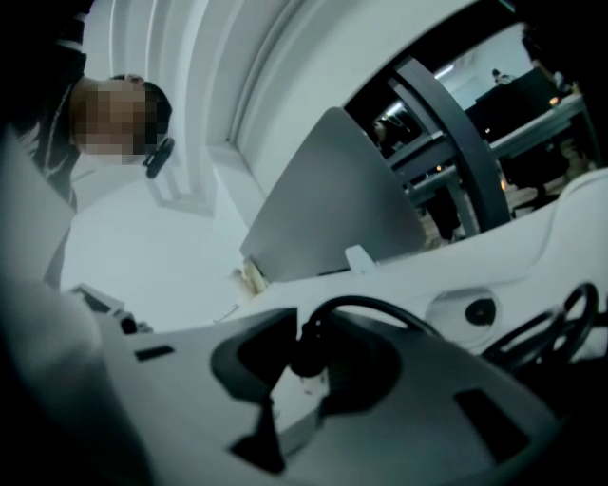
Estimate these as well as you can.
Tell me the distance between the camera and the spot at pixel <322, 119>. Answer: 6.7 inches
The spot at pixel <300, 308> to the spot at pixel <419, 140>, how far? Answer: 23.1 inches
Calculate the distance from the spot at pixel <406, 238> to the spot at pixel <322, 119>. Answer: 8.2 inches
